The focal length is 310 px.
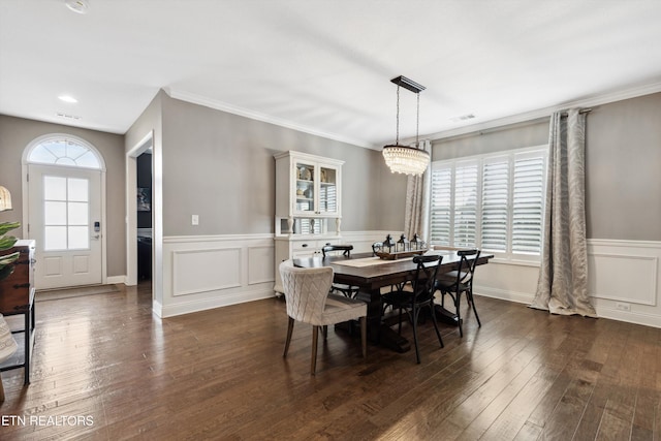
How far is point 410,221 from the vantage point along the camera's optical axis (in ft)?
18.4

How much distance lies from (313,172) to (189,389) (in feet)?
10.9

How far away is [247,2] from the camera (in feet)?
7.13

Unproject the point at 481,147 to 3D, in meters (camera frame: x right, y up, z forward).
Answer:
(2.41, 1.17, 4.88)

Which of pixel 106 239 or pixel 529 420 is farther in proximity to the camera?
pixel 106 239

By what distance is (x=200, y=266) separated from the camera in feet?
12.9

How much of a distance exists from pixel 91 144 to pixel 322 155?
12.9 feet

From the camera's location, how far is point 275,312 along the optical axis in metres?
3.87

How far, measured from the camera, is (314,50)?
109 inches

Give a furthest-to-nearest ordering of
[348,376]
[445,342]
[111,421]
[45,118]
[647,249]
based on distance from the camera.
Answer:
[45,118] → [647,249] → [445,342] → [348,376] → [111,421]

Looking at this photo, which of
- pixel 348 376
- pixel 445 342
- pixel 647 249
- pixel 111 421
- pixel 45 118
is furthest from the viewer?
pixel 45 118

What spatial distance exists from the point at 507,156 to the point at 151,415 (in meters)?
5.11

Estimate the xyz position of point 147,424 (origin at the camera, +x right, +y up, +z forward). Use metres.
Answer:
(-1.05, -1.17, 1.75)

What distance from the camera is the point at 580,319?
12.0 feet

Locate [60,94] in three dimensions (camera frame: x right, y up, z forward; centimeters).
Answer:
(-333, 155, 377)

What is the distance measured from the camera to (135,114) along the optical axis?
446 cm

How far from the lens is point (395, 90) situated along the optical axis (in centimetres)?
365

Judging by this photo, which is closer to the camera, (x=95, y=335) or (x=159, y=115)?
(x=95, y=335)

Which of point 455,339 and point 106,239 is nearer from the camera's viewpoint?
point 455,339

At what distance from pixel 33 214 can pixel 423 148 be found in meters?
6.38

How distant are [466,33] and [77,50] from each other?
3432mm

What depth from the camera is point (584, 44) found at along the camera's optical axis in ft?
8.75

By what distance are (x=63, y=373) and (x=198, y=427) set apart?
1413 mm
